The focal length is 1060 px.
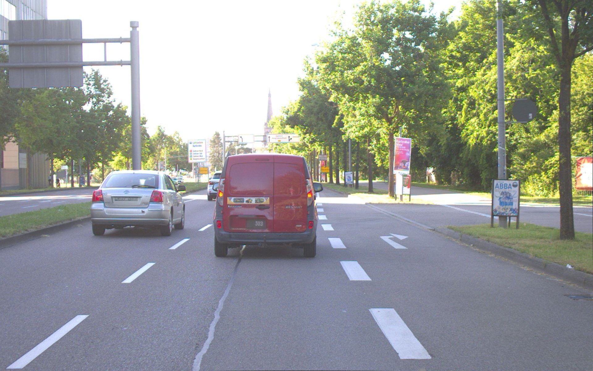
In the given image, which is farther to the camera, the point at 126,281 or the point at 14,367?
the point at 126,281

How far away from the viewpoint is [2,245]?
1911 centimetres

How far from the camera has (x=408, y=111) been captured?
49.0 meters

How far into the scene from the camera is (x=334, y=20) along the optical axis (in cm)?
4845

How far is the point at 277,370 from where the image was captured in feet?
26.6

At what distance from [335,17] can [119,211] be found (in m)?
28.2

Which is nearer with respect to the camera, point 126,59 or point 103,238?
point 103,238

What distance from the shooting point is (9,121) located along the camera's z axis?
76363 millimetres

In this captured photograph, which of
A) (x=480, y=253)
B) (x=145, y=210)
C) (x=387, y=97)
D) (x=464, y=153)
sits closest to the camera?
(x=480, y=253)

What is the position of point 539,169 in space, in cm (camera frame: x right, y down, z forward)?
(1186, -58, 5129)

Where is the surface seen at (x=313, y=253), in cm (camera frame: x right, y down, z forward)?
(31, 118, 1747)

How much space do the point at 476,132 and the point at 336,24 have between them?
16.1 m

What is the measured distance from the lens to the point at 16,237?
2035 cm

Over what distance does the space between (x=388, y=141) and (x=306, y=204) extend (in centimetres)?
3418

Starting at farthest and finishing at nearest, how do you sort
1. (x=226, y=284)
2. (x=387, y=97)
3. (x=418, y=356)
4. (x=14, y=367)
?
1. (x=387, y=97)
2. (x=226, y=284)
3. (x=418, y=356)
4. (x=14, y=367)

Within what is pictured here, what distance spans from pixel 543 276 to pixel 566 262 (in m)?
0.69

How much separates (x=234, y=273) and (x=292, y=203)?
196cm

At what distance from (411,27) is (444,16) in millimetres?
1573

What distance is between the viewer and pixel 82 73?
47182mm

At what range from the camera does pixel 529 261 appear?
1720 centimetres

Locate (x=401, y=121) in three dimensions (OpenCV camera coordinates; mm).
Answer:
(5071, -2848, 50417)

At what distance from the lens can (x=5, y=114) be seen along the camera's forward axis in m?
76.5

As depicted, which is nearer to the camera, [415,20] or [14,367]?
[14,367]
